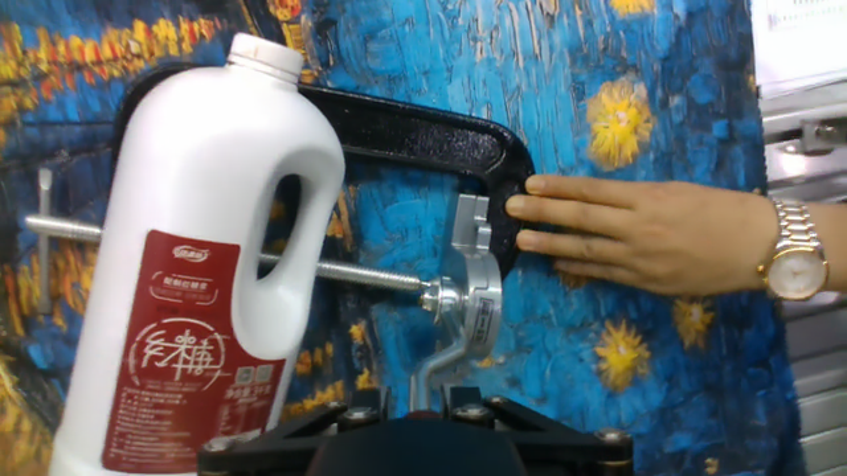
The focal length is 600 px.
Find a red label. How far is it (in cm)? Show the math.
Location: (195, 390)
Edges: (125, 347), (279, 378)
Apparent size = √((279 − 125)² + (378 − 347)²) = 157 px
True size ≈ 8.7 cm
Depth = focal length × true size ÷ apparent size = 600 × 8.7 ÷ 157 = 33.2 cm
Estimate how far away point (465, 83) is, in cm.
43.6
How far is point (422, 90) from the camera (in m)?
0.431
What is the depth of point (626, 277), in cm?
42.9
